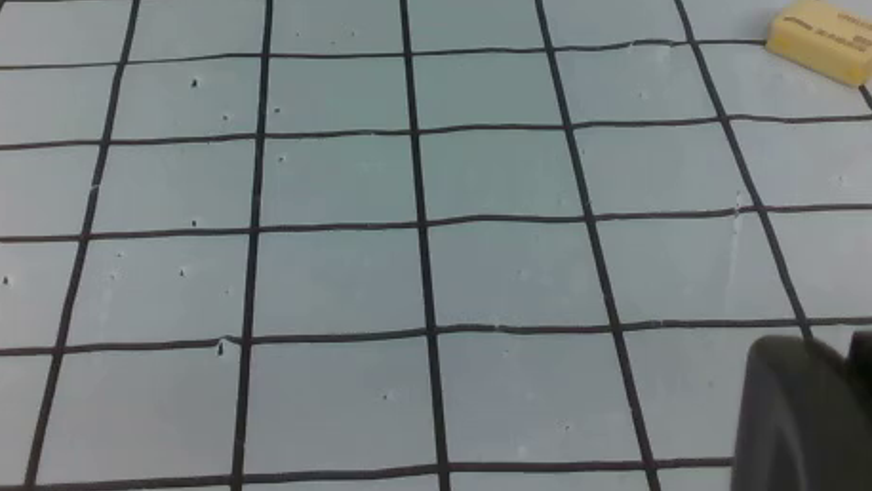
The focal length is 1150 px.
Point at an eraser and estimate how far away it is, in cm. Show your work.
Pixel: (819, 37)
Endpoints: (816, 72), (842, 10)
Size in the image = sqrt((842 - 816)^2 + (72 - 10)^2) = 67 px
Actual size ≈ 2.4 cm
Distance from the camera = focal length * actual size / size in the image = 1150 * 2.4 / 67 = 41.2 cm
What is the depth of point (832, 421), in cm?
9.1
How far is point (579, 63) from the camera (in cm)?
39.7
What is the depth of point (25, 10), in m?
0.43
